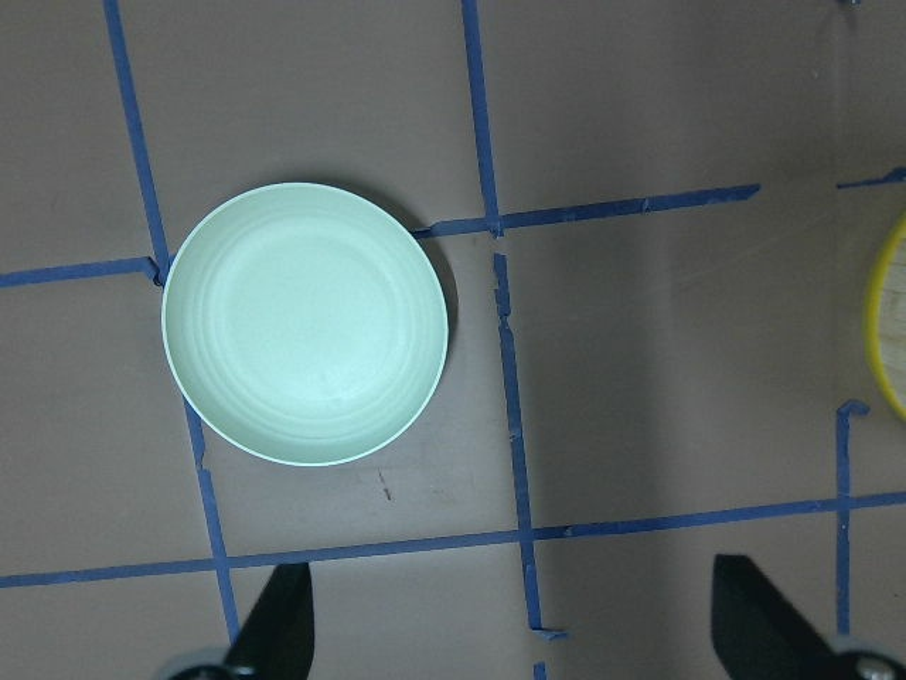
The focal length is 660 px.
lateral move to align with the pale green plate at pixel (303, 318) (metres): left 0.13
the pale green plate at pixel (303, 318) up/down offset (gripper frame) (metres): up 0.04
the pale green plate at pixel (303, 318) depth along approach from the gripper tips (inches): 13
